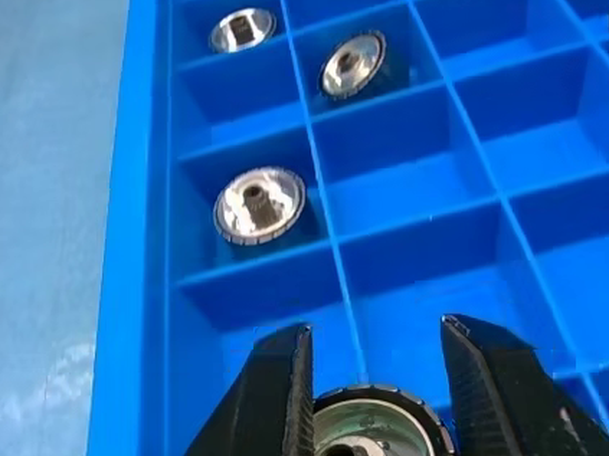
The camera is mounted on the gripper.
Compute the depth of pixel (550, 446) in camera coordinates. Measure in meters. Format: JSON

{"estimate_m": 0.063}

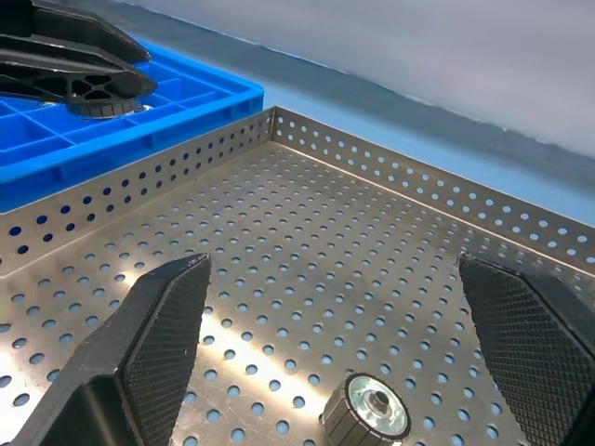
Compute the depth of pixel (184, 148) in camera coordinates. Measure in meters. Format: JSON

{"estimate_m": 0.330}

